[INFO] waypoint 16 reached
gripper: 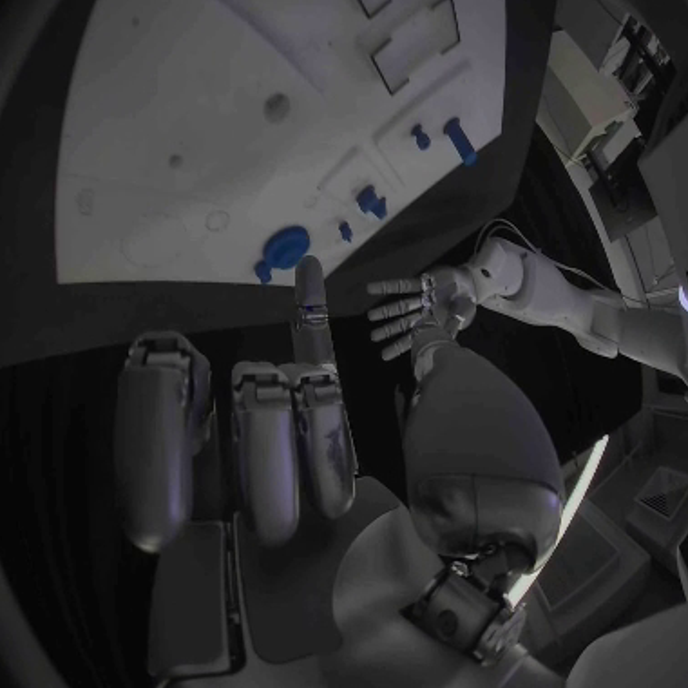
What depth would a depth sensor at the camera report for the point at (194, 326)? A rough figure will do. 336mm
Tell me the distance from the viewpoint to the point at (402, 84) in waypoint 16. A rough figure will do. 139mm
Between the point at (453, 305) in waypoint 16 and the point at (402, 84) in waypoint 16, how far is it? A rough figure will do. 290mm
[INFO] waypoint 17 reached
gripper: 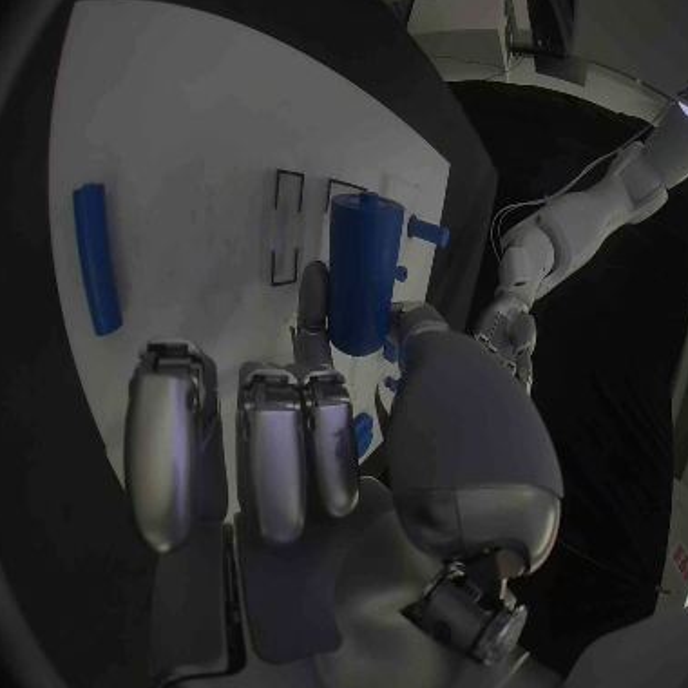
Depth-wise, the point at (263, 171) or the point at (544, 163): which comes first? the point at (263, 171)
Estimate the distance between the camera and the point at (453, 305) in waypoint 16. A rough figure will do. 372mm
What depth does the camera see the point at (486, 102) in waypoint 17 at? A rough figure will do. 915mm
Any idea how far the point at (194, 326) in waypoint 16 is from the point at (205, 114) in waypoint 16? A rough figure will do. 285mm
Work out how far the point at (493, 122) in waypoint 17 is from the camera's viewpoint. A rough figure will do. 915mm
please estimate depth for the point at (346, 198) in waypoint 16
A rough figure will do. 261mm
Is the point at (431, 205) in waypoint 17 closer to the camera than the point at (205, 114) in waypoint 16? no
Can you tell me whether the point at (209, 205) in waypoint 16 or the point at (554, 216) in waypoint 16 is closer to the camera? the point at (209, 205) in waypoint 16
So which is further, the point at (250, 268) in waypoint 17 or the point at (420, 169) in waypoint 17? the point at (420, 169) in waypoint 17
